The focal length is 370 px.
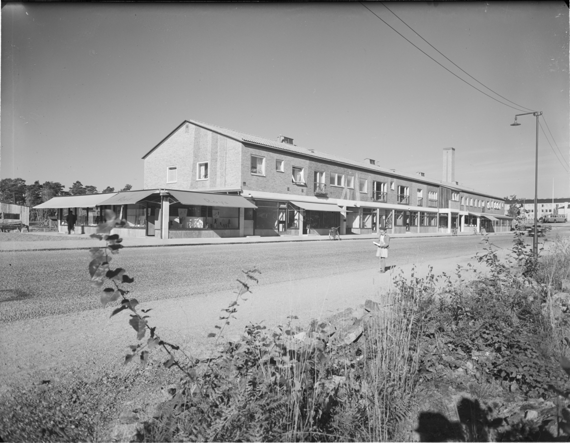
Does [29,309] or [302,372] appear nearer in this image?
[302,372]

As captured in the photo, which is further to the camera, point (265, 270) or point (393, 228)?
point (393, 228)

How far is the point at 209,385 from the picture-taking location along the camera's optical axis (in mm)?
2387

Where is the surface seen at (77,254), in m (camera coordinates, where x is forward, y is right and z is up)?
(11.79, -6.64, -1.05)

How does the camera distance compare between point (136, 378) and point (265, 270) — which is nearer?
point (136, 378)

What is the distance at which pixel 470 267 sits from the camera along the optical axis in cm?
898

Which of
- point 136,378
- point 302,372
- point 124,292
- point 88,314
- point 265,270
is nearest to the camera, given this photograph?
point 124,292

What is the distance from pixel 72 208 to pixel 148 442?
98.0 ft

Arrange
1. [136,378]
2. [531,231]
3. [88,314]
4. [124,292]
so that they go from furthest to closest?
[531,231] > [88,314] > [136,378] > [124,292]

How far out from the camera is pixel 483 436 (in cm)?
246

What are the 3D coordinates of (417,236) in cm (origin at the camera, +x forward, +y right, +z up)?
(3278, 1175, -131)

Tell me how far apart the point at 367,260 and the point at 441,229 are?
38731 millimetres

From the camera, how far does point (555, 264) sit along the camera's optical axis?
646cm

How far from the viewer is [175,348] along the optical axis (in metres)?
2.26

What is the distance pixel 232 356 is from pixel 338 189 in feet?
96.4

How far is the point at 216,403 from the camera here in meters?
2.27

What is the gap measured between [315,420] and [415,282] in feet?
10.9

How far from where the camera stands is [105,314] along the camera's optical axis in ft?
15.6

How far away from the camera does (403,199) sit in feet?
133

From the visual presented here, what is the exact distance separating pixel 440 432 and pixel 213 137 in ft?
80.1

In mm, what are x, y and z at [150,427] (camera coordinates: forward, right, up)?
(2285, -834, -1277)

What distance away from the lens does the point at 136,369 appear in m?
3.15

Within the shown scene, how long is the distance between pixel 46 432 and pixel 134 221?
21.5 m
